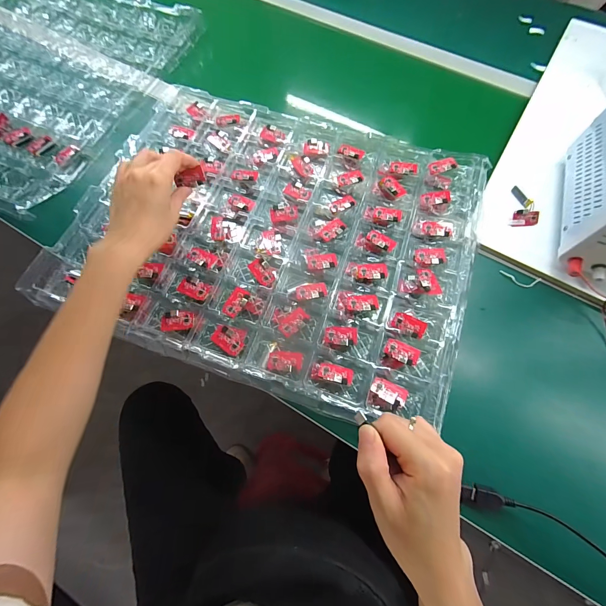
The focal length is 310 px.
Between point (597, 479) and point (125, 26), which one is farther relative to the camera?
point (125, 26)

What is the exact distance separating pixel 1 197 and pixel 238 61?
22.69 inches

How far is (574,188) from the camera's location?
0.40 meters

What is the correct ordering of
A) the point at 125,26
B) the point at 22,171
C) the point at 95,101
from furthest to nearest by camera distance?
the point at 125,26
the point at 95,101
the point at 22,171

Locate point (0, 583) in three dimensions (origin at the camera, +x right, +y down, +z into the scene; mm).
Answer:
(-173, 160, 175)

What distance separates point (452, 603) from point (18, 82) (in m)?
0.85

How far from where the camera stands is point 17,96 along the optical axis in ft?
1.65

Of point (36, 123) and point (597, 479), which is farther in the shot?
point (36, 123)

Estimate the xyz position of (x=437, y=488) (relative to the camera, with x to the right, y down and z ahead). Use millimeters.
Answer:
(80, 110, 182)

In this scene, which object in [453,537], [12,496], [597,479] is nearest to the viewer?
[453,537]

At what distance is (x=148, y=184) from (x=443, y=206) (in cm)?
37.0

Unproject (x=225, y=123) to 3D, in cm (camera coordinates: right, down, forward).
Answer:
(-11.7, -27.0, 46.4)

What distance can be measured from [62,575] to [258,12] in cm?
161.6

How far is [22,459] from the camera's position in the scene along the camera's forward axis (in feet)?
0.78

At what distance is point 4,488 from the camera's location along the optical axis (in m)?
0.23

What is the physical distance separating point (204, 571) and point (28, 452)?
10.43 inches

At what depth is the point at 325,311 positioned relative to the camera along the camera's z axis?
351 millimetres

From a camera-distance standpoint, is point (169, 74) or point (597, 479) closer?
point (597, 479)

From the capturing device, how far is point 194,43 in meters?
0.56

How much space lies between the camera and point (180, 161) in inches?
12.69

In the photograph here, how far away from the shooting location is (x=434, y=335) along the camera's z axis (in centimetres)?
35.3

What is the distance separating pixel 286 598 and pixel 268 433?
61.9cm

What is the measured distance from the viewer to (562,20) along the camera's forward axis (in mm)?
615
